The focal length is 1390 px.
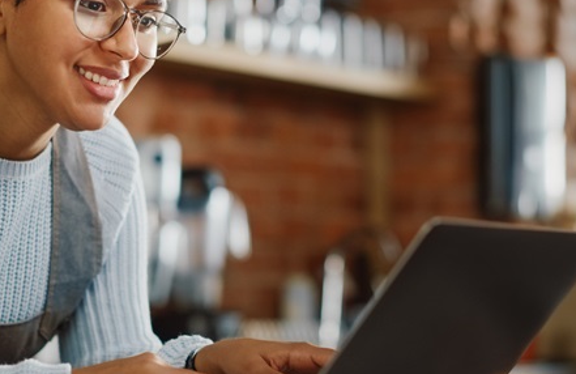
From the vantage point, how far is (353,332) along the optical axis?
1132 mm

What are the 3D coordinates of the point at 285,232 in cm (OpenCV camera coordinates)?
(-1, 14, 426)

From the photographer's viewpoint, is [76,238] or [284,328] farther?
[284,328]

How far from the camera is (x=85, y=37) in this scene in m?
1.67

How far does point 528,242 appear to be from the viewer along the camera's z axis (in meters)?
1.24

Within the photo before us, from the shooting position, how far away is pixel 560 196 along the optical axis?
4.49 meters

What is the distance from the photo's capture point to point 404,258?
110cm

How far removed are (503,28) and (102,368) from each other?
3.30 m

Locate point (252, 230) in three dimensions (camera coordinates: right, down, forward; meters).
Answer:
(-0.10, 0.13, 4.13)

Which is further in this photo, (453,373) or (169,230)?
(169,230)

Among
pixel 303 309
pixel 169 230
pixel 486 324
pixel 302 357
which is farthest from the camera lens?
pixel 303 309

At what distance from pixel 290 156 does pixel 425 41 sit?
58cm

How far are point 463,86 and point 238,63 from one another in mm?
925

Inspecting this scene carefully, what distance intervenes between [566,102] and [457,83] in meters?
0.50

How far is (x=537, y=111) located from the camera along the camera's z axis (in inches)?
173

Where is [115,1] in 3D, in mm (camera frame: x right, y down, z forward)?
(-208, -223, 1675)

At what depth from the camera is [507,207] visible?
4.34 metres

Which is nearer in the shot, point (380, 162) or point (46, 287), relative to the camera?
point (46, 287)

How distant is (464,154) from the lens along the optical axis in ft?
14.4

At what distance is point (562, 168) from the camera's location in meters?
4.50

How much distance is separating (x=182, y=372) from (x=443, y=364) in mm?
271

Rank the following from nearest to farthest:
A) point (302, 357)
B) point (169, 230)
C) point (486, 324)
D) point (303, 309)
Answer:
point (486, 324) → point (302, 357) → point (169, 230) → point (303, 309)

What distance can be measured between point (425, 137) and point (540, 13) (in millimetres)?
619
